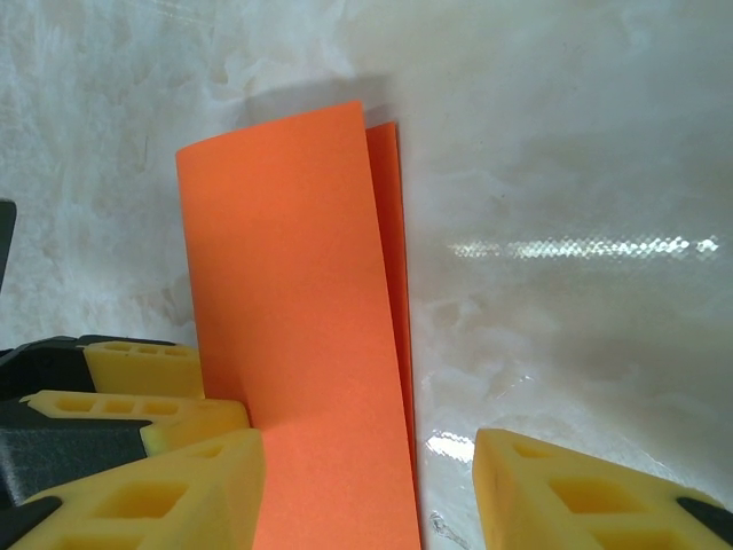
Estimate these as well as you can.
[INFO] the spot at (417,289) distance to camera: 0.133 m
[INFO] line length the spot at (514,511) to the spot at (572,371): 0.048 m
[INFO] spatial distance the spot at (417,289) to the spot at (699,385): 0.070 m
[INFO] far object the spot at (514,511) vs the spot at (572,371): the spot at (572,371)
[INFO] the spot at (471,126) depth estimate: 0.116 m
